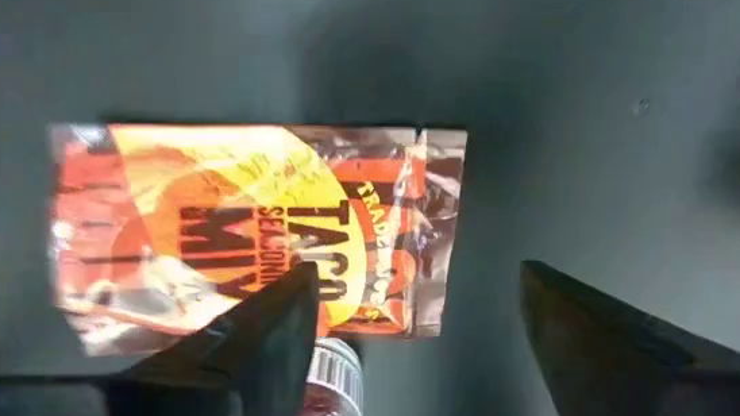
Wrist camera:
### The spot at pixel <642, 403> vs the tiny silver-lidded jar at pixel <326, 400>, which is nearer the lens? Write missing for anything that's not in the picture.
the spot at pixel <642, 403>

### What distance separates the spot at pixel <600, 172> from the spot at pixel <315, 415>?
12.1 cm

### When you look at this picture and think about how far things are from the camera, which would you say is nearer, the spot at pixel <196, 85> or the spot at pixel <416, 350>?
the spot at pixel <196, 85>

